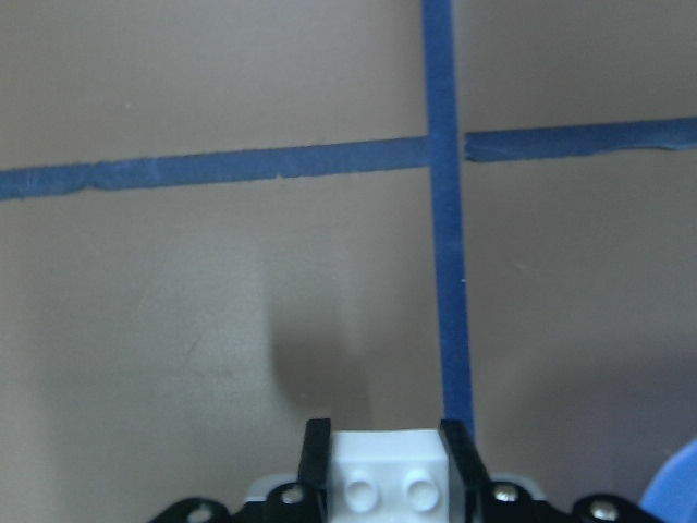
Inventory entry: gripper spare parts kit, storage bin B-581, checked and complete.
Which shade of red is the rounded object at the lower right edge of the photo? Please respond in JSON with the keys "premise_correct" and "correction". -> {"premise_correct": false, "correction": "The rounded object at the lower right edge is blue, not red."}
From where this photo was taken, how far away is the white block at 390,479? Reply in plain English. -> 15 cm from the camera.
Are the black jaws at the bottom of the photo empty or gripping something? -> Gripping something
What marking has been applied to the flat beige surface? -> Strips of blue tape form crossing lines on the surface.
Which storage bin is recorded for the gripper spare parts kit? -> Bin B-581
What's the depth to pixel 570,416? Reply in plain English. -> Around 18 cm.
How far back from the lens is pixel 81,59? Reply in plain English. -> That's 18 cm.
